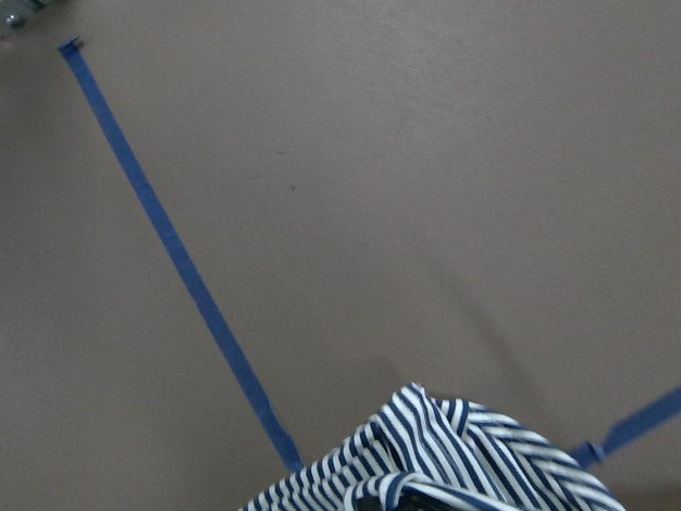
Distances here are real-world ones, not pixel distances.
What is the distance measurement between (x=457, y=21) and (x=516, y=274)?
14.0 cm

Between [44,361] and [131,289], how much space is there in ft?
0.215

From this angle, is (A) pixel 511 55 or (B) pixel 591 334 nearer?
(B) pixel 591 334

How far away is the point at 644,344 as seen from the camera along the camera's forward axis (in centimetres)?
23.3

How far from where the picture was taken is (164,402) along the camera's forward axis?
26.9 cm

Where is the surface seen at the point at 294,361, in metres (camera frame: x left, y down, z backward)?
(0.024, 0.055, -0.259)

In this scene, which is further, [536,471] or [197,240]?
[197,240]

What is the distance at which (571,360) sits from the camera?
0.238m

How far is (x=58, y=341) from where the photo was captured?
0.286m

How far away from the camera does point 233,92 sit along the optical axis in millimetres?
289

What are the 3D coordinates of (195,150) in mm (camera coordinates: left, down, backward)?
(83, -60, -288)

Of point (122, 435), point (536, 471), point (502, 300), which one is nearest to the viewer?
point (536, 471)

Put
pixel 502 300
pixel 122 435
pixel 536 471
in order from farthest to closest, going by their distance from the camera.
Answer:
1. pixel 122 435
2. pixel 502 300
3. pixel 536 471

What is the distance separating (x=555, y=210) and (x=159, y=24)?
251 mm

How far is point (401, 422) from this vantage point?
0.747 feet

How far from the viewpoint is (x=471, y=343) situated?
0.247 metres

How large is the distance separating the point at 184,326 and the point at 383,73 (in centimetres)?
17.6

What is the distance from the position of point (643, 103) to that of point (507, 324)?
5.09 inches

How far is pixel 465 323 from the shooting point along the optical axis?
0.249m

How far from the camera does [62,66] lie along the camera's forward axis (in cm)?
31.1

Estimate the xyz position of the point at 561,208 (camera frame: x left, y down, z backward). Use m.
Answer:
(-0.109, -0.023, -0.248)

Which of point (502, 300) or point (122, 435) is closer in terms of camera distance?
point (502, 300)

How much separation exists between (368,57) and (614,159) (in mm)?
138
